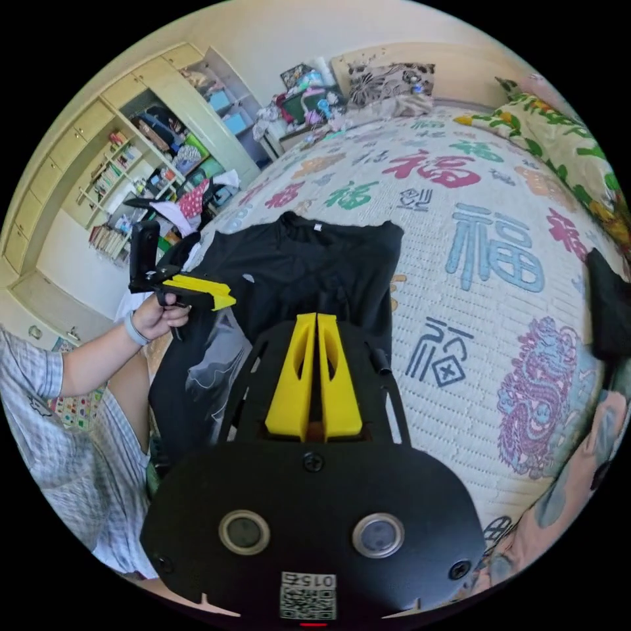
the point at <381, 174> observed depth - 30.4 centimeters
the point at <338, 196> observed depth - 32.3 centimeters
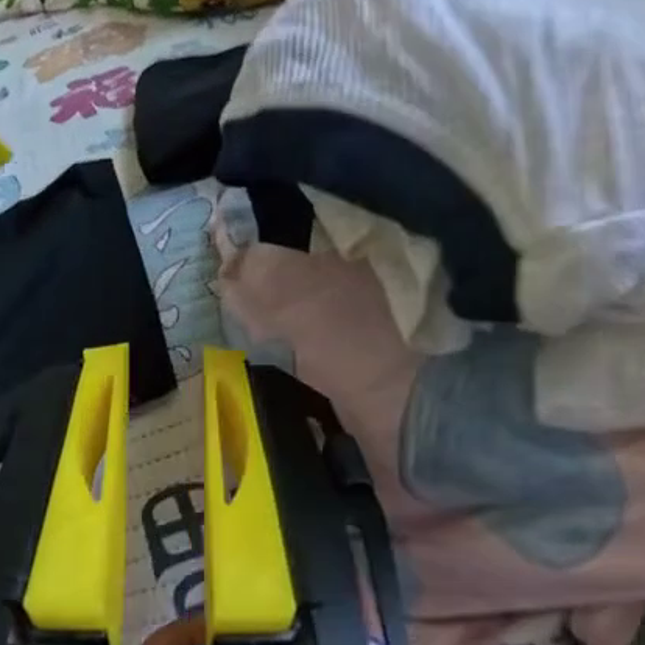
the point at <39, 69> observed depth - 45.1 centimeters
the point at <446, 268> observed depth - 11.1 centimeters
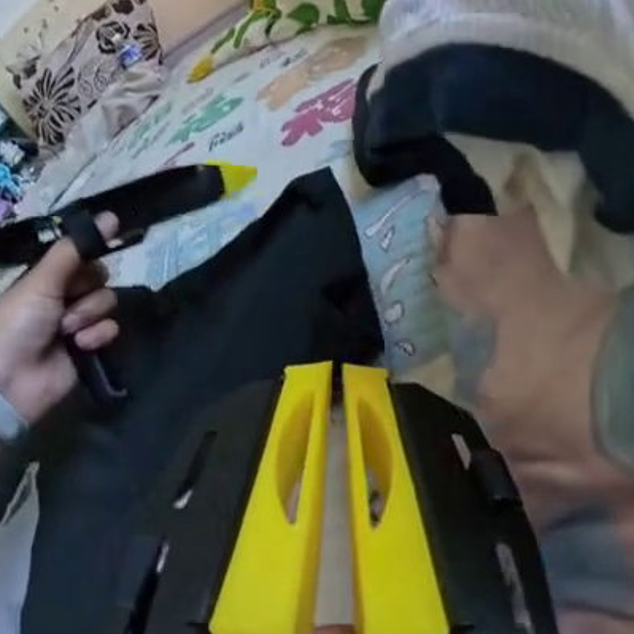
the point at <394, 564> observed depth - 6.4 centimeters
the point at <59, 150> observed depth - 149.0 centimeters
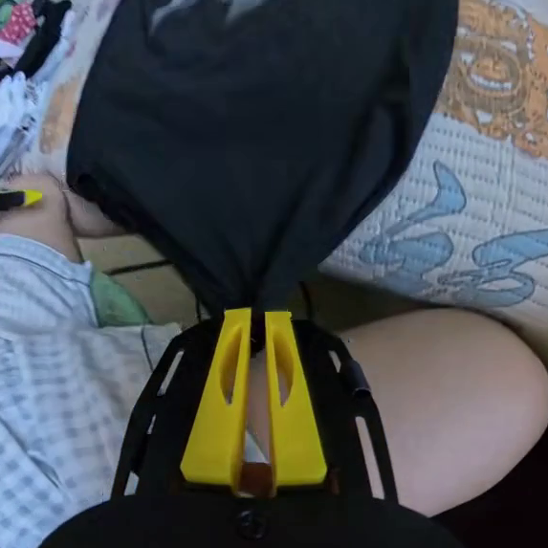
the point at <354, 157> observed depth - 17.6 centimeters
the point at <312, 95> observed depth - 18.5 centimeters
